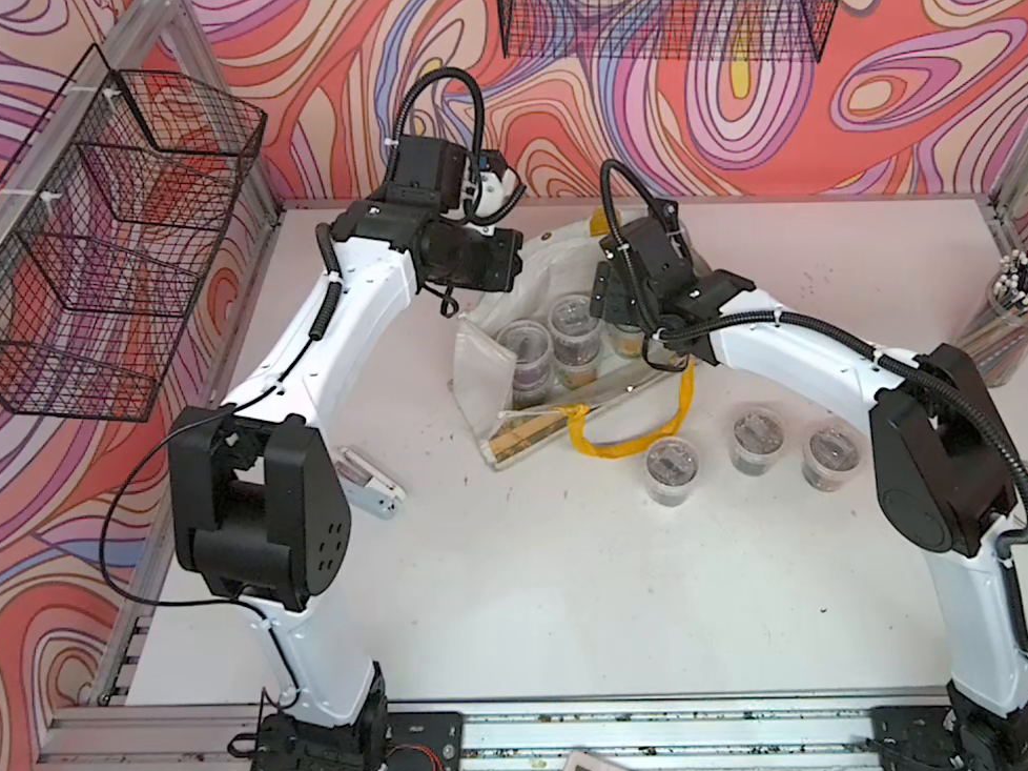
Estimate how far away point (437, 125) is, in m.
1.152
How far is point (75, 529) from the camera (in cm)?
79.0
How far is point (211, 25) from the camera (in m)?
1.012
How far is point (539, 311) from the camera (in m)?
0.991
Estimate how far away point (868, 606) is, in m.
0.838
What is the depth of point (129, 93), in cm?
83.7
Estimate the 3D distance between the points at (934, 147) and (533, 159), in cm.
62.5
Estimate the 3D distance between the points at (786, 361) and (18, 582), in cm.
74.2
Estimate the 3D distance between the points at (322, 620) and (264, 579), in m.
0.101
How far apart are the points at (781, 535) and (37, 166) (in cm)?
85.9
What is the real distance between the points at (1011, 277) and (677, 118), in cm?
50.5
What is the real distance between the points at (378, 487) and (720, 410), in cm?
42.9
